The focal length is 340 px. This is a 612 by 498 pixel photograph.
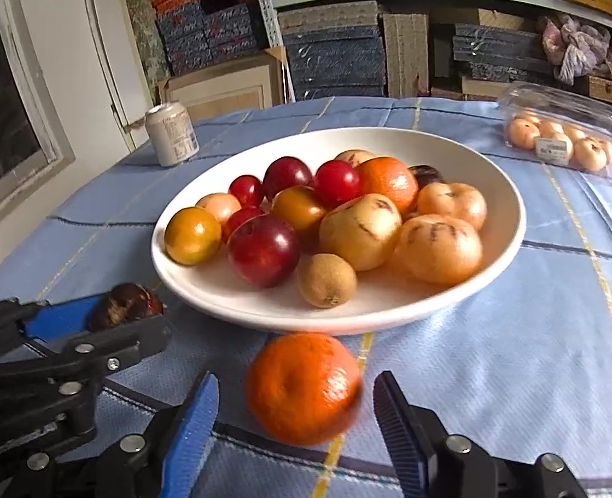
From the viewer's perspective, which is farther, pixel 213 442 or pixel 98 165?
pixel 98 165

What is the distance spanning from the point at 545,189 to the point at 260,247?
27.0 cm

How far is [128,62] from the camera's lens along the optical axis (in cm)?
125.1

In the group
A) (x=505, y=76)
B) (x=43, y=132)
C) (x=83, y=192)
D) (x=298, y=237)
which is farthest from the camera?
(x=43, y=132)

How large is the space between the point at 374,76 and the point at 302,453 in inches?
52.89

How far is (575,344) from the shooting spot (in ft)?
0.44

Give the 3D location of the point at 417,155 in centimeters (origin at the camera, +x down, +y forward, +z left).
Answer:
(-8.7, 28.8, -10.1)

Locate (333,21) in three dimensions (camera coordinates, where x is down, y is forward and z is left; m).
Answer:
(-0.897, 1.093, -0.112)

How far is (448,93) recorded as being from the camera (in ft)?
3.61

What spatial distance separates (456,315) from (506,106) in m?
0.32

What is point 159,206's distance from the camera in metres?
0.34

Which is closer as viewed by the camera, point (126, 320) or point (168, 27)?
point (126, 320)

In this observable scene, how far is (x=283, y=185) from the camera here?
247mm

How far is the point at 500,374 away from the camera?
5.25 inches

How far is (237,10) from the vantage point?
3.924 ft

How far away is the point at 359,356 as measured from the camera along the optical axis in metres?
0.16

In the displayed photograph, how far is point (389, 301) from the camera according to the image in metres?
0.17

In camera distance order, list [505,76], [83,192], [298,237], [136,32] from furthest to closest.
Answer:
1. [136,32]
2. [505,76]
3. [83,192]
4. [298,237]

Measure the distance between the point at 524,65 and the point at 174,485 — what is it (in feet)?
4.56

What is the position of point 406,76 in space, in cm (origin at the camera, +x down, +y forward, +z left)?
(-67.9, 115.0, -38.9)

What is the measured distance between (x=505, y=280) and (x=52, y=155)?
156.9 cm

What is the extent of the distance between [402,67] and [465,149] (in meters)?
1.11

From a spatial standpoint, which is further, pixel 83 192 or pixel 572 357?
pixel 83 192
